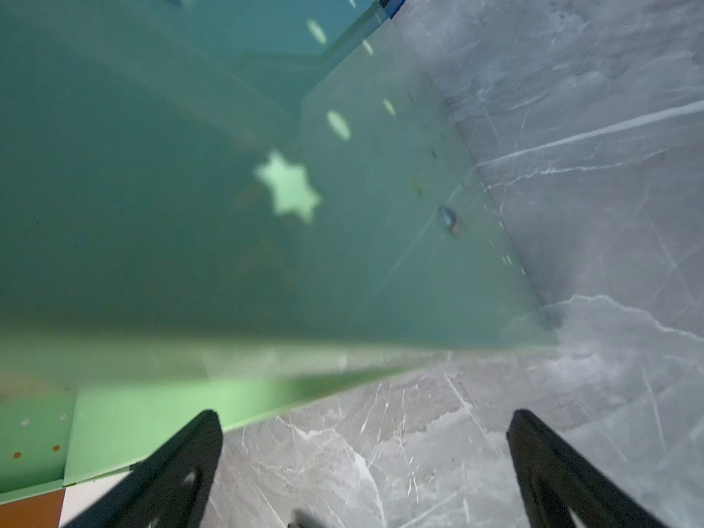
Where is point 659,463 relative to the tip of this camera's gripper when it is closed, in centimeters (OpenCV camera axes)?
(13.4, 3.5, 3.3)

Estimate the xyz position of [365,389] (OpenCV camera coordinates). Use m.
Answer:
(0.012, 0.095, 0.244)

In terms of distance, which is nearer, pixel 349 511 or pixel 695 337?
pixel 695 337

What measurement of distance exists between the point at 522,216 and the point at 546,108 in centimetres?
6.8

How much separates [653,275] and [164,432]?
11.39 inches

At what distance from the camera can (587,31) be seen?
0.576 ft

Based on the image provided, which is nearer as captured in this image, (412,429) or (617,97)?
(617,97)

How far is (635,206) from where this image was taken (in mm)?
147

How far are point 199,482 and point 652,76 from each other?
263 millimetres

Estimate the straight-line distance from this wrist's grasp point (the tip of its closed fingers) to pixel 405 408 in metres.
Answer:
0.136

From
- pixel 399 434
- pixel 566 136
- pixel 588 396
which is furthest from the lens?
pixel 399 434

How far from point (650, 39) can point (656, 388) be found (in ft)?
0.568

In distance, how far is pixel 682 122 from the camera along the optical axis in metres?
0.140

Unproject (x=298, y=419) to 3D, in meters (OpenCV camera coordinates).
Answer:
(-0.051, 0.140, 0.291)

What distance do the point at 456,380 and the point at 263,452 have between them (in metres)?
0.232

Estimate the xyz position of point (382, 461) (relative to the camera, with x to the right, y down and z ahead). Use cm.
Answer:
(2.3, 13.6, 22.2)

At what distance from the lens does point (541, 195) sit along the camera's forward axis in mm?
177

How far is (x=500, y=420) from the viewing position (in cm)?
17.4

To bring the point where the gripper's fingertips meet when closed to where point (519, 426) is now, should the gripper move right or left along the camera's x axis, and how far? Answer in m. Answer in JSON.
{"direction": "right", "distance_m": 0.048}

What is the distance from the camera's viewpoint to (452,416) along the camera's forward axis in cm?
19.3

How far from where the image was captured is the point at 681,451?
125mm

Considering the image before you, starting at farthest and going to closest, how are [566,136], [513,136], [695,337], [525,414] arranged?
[513,136] > [566,136] > [695,337] > [525,414]

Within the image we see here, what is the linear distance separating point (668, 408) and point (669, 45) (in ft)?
0.566

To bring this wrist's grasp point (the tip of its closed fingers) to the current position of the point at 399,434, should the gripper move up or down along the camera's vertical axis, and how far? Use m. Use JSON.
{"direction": "down", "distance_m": 0.067}

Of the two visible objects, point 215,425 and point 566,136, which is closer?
point 215,425

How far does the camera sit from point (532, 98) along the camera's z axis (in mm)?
191

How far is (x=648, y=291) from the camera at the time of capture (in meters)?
0.139
